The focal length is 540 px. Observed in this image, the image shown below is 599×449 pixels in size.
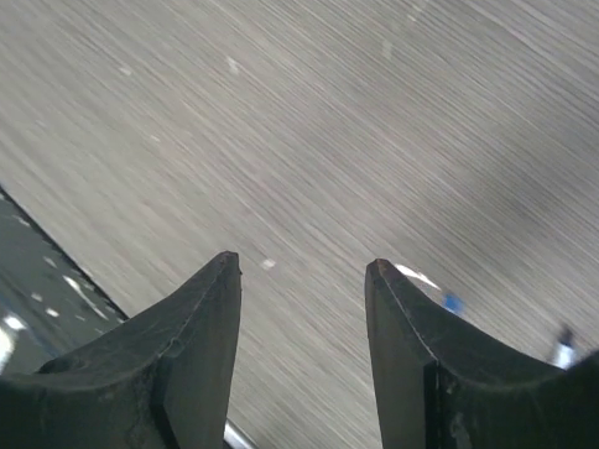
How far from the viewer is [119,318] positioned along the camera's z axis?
0.370 m

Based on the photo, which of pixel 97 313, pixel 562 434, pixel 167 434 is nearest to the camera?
pixel 562 434

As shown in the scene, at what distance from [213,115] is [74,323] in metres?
0.178

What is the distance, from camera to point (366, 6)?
300 millimetres

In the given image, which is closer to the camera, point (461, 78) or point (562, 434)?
point (562, 434)

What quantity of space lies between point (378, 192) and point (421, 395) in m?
0.241

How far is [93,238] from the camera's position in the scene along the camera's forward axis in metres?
0.371

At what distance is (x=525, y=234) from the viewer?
285 mm

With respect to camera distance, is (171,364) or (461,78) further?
(461,78)

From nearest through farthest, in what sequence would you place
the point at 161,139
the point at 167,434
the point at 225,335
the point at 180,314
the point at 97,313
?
the point at 167,434 → the point at 180,314 → the point at 225,335 → the point at 161,139 → the point at 97,313

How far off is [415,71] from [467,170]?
6.2cm

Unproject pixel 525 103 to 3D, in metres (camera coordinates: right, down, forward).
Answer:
(0.120, -0.065, 0.279)

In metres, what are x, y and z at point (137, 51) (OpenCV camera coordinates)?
(-0.106, -0.114, 0.348)

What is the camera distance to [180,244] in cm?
35.1

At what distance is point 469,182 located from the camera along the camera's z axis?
0.957ft

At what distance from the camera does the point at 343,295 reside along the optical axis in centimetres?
31.9

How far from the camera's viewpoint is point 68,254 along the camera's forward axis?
37.9 cm

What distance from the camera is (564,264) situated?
28.0 centimetres

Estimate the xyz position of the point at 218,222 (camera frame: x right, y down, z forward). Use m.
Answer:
(-0.051, -0.002, 0.341)

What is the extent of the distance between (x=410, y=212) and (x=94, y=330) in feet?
0.762

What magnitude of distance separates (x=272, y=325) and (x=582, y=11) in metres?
0.246

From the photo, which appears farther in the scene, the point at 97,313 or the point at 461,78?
the point at 97,313

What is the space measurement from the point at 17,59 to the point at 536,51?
0.342m
